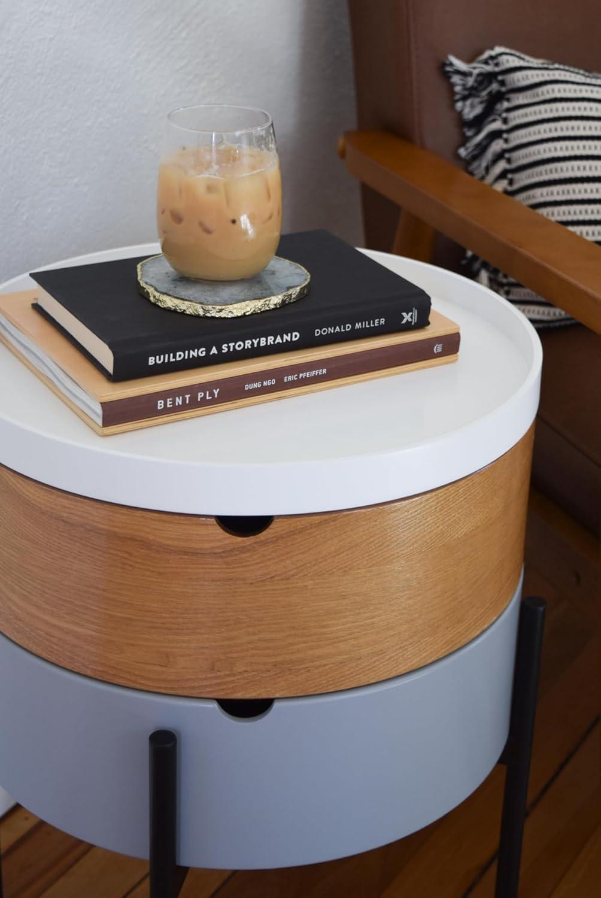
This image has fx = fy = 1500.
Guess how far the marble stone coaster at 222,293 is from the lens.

109.0 cm

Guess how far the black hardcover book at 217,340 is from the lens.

103.6 cm

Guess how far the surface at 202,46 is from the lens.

152.6 cm

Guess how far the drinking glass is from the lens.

104.6 cm

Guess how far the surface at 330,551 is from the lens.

99.2 cm

